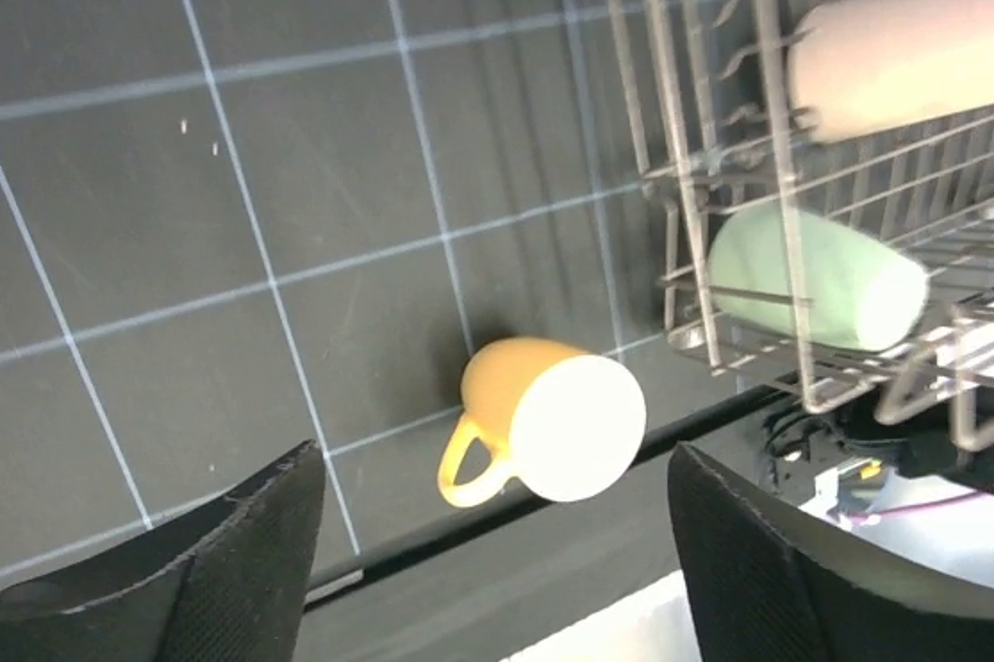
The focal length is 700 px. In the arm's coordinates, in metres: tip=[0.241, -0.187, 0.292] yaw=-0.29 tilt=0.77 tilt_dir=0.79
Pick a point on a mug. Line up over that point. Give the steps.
Mug: pixel (557, 413)
Spot straight below the gripper: (294, 310)
Offset right in the image: about 0.115 m
Offset up in the image: about -0.048 m
Image right, in the arm's axes = (cos(yaw), sin(yaw)) = (cos(-0.29), sin(-0.29)) = (0.958, -0.286)
Image up, in the arm's axes = (-sin(yaw), cos(yaw)) = (0.286, 0.958)
Move = offset right * image right + offset up * image up = 0.115 * (0.958, -0.286) + (-0.048) * (0.286, 0.958) = (0.096, -0.079) m
New position = tip + move = (0.241, -0.187) + (0.096, -0.079) = (0.337, -0.266) m
Length of the move = sqrt(0.096^2 + (-0.079)^2) = 0.124 m
Lined up already (within 0.02 m)? 0.124 >= 0.02, so no
